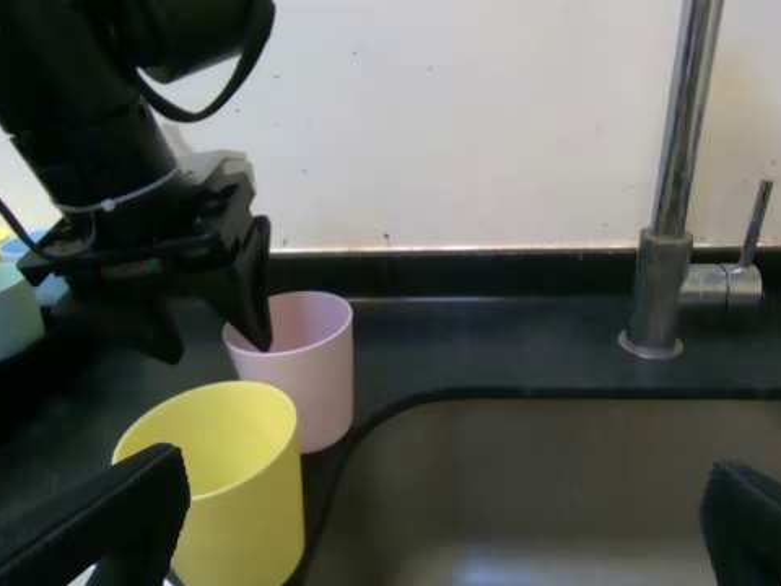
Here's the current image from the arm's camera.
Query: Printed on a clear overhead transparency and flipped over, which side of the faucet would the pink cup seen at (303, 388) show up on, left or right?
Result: right
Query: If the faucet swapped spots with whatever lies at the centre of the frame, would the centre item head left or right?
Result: right
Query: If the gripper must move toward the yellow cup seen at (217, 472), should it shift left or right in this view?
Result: left
